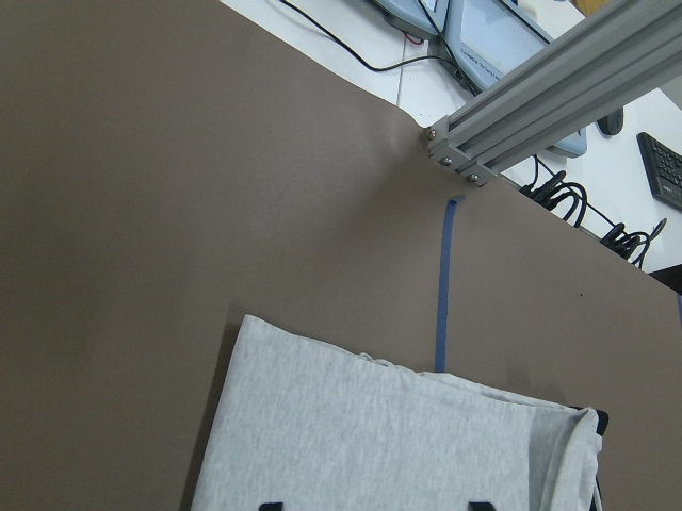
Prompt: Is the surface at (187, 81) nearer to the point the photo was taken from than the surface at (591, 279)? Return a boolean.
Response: true

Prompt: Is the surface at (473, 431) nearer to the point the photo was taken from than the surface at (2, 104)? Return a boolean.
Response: false

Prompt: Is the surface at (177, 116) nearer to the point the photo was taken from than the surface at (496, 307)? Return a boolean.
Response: true

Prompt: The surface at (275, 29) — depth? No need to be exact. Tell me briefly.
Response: Along the camera's viewing axis, the surface at (275, 29) is 20 in out.

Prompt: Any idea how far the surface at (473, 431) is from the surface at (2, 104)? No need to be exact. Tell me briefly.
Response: From the surface at (473, 431) to the surface at (2, 104) it is 14 in.

